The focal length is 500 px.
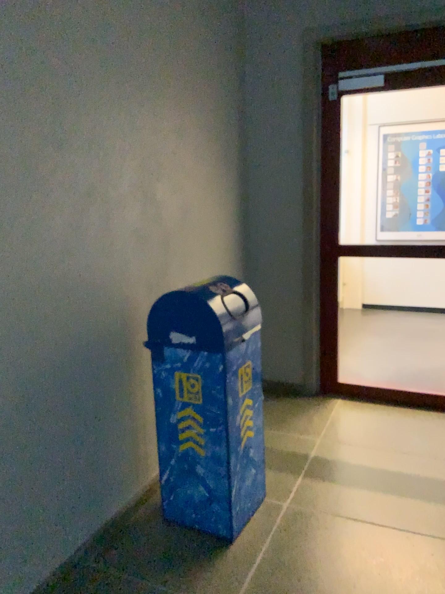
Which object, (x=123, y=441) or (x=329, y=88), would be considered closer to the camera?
(x=123, y=441)

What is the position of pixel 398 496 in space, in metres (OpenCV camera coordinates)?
(0.85, 0.99, 2.40)

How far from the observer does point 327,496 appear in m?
2.41

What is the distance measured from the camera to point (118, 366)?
2.29 meters

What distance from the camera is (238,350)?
2059 mm

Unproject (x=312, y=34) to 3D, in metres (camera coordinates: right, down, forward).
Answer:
(0.58, -1.62, 3.16)

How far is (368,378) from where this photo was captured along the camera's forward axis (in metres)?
3.92

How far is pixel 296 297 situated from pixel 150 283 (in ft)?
4.60

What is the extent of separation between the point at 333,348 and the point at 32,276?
2.38 metres

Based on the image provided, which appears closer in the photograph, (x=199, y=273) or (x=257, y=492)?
(x=257, y=492)

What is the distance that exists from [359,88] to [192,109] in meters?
1.13

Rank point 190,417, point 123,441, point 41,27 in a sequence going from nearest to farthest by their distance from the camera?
point 41,27 < point 190,417 < point 123,441

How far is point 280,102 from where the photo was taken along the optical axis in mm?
3350

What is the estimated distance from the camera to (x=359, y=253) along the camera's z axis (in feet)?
11.6

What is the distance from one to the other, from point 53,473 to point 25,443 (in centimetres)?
21

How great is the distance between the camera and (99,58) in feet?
6.61

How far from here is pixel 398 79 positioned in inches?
121

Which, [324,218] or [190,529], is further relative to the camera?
[324,218]

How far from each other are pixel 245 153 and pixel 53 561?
2.66 meters

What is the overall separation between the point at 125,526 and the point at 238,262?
1.87 meters

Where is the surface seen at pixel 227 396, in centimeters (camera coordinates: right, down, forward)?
(2, 43, 202)

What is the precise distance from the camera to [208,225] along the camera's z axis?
305cm

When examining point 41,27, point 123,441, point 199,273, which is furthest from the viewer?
point 199,273
